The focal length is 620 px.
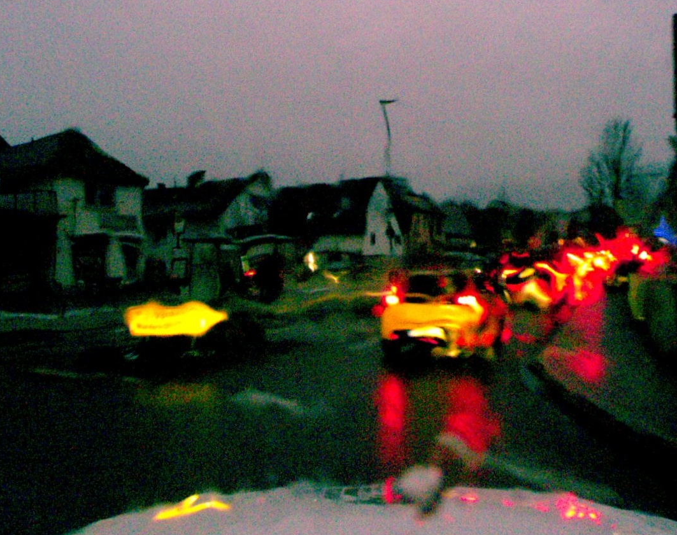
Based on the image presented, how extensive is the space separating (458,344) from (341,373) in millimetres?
2039

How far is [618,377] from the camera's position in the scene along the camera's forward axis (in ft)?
24.0

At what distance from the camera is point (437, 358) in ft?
31.4

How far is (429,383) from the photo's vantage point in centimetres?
962

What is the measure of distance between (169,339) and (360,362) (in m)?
3.17

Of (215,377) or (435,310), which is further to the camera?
(435,310)

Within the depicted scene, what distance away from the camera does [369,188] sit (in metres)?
60.9

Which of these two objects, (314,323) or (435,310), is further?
(314,323)

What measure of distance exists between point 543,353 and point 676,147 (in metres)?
17.7

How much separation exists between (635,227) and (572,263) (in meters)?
23.5

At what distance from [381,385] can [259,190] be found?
38369 mm

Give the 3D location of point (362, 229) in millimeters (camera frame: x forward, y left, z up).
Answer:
(58075, -2412, 3480)

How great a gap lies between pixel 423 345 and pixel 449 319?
560 mm

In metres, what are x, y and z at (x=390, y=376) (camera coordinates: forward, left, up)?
(8.30, -0.71, -1.44)

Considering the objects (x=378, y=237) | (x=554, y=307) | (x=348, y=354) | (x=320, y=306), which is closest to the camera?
(x=348, y=354)

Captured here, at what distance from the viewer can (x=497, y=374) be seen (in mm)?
8367

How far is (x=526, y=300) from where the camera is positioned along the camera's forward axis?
68.0 ft

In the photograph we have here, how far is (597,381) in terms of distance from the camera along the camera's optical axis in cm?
720

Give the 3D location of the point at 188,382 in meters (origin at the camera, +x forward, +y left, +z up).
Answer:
(8.17, 1.92, -1.48)

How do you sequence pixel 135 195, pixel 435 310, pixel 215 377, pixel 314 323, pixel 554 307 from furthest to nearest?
pixel 135 195
pixel 554 307
pixel 314 323
pixel 435 310
pixel 215 377

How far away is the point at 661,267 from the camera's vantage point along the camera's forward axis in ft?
40.6

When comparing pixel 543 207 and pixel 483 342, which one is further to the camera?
pixel 543 207

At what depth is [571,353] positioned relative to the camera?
32.1 feet
